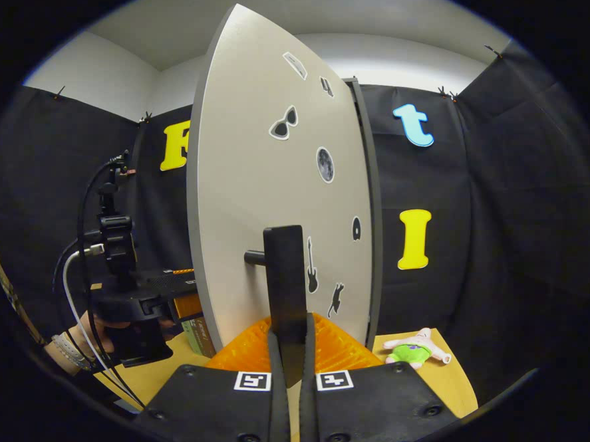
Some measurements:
the small plush toy depth (from camera): 123 mm
pixel (463, 173) depth from viewpoint: 199 mm
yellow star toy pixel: not in the image
pixel (467, 236) z-depth: 200 mm
